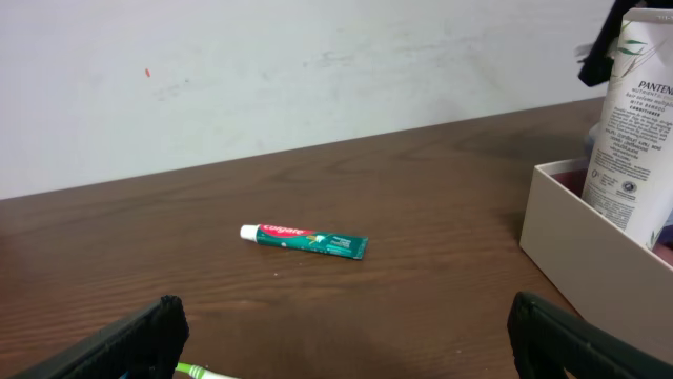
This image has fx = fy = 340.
**Question:** what sideways move puts the gripper in line with the white tube at x=627, y=193? Give it in centimeters.
**Answer:** I'd say 18.9 cm to the right.

**Question:** What's the remaining forward stroke to the white tube at x=627, y=193? Give it in centimeters.
**Answer:** I'd say 12.8 cm.

